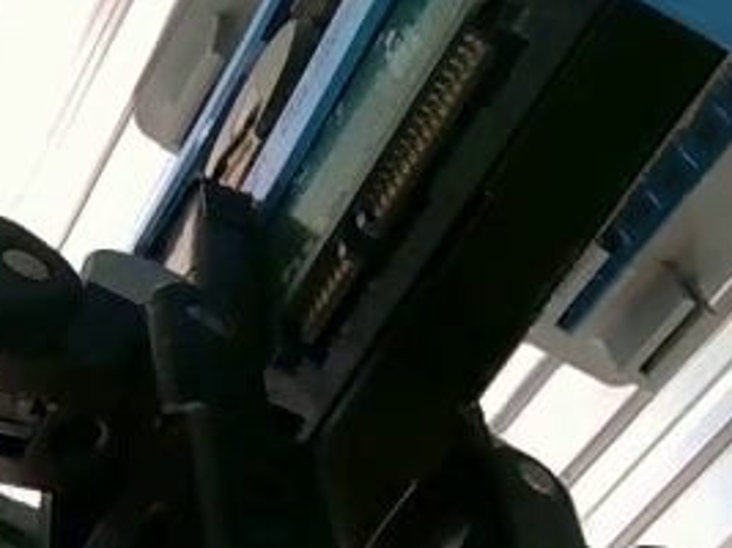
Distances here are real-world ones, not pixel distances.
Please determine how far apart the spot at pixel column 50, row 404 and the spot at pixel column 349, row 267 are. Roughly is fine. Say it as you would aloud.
thirty-five millimetres
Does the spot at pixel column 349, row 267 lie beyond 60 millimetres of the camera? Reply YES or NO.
YES
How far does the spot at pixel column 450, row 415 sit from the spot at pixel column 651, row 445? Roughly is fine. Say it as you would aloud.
three hundred thirty-nine millimetres
